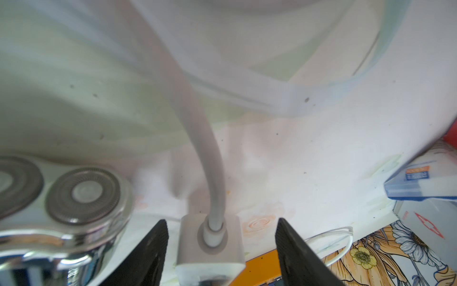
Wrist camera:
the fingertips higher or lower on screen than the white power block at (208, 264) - higher
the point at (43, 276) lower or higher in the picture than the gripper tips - lower
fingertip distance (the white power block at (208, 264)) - 1.8 cm
